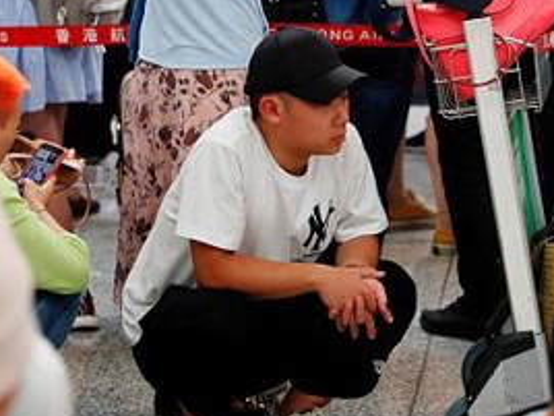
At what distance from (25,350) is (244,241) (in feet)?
11.2

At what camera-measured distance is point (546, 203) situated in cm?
724

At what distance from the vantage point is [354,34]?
6345mm

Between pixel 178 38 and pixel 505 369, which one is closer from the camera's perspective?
pixel 505 369

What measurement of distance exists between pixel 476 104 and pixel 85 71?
228cm

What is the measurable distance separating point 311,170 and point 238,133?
8.1 inches

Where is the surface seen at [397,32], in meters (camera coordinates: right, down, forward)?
(0.32, -0.47, 5.95)

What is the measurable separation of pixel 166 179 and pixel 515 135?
99cm

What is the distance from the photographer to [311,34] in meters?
5.16

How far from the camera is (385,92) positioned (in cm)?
649

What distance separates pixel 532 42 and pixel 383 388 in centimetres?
129

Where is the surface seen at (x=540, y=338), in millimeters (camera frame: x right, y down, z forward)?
(579, 286, 4943)

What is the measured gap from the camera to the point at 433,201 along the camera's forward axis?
8799mm

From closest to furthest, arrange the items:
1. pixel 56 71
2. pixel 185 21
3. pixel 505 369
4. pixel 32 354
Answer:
pixel 32 354 → pixel 505 369 → pixel 185 21 → pixel 56 71

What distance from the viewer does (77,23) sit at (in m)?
6.96

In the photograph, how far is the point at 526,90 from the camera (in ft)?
17.9

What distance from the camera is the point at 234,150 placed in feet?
16.9

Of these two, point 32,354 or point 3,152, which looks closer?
point 32,354

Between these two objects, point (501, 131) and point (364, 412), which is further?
point (364, 412)

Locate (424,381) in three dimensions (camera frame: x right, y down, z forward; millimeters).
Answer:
(402, 474, 6117)

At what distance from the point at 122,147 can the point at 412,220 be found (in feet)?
6.64

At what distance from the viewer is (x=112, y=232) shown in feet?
26.5

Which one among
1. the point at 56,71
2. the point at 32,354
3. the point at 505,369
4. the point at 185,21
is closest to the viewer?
the point at 32,354
